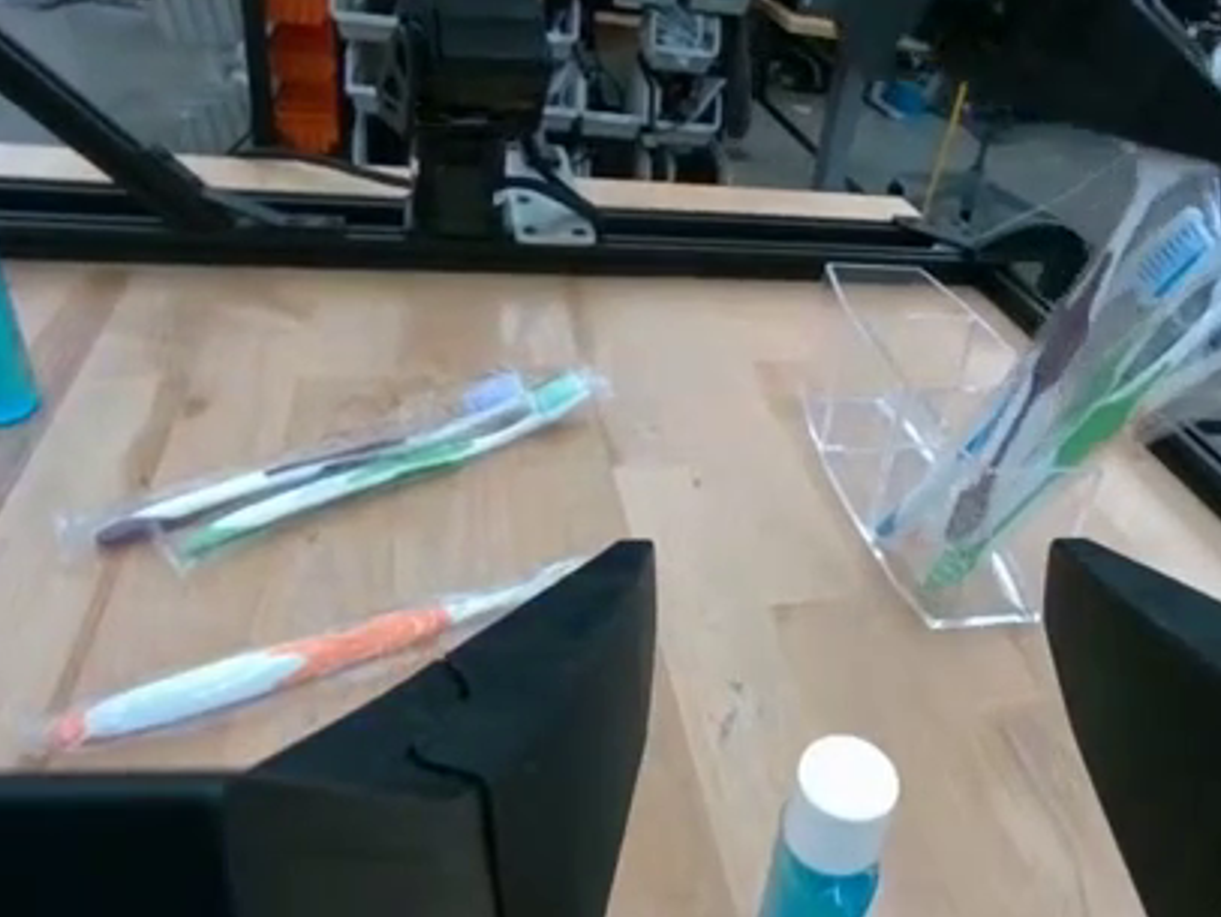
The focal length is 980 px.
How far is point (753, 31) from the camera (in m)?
2.17
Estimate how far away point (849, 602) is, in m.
0.40
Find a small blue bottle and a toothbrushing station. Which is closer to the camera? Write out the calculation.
Small blue bottle: pixel (825, 843), depth ≈ 20.8 cm
Toothbrushing station: pixel (927, 479), depth ≈ 40.2 cm
Depths: 20.8 < 40.2
Closer to the camera: small blue bottle
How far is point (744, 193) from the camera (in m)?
0.79
